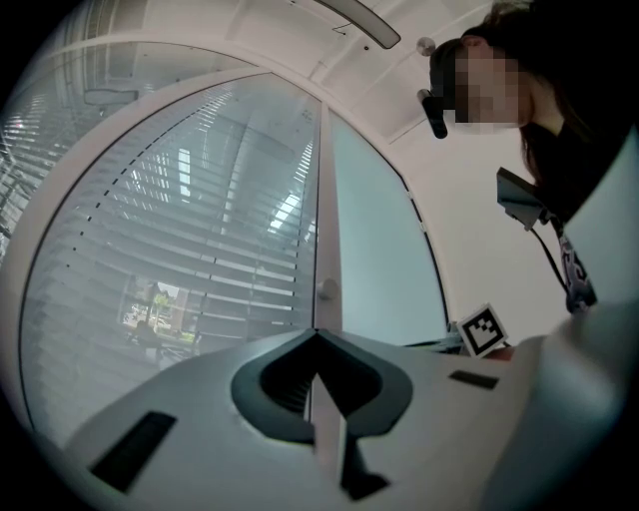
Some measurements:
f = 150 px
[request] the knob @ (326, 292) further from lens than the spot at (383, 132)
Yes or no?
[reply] No.
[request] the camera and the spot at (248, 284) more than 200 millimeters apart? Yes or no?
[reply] No.
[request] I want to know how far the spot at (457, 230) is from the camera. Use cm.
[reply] 98.3 centimeters.
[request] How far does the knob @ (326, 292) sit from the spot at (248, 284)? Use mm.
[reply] 97 millimeters.
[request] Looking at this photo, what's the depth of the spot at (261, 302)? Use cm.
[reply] 16.7 centimeters.
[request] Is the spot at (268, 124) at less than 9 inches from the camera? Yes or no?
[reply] No.
